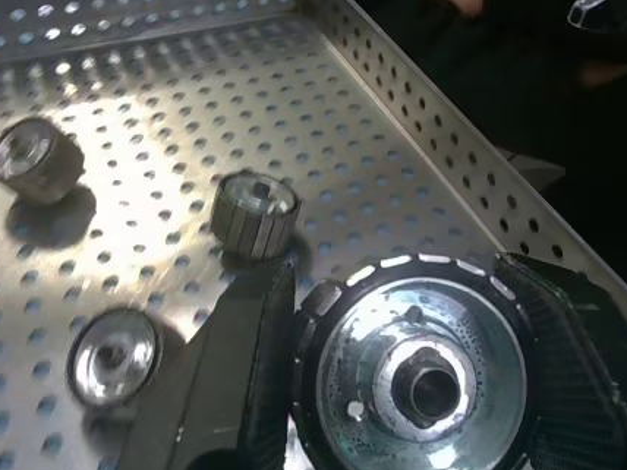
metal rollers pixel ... (x=410, y=381)
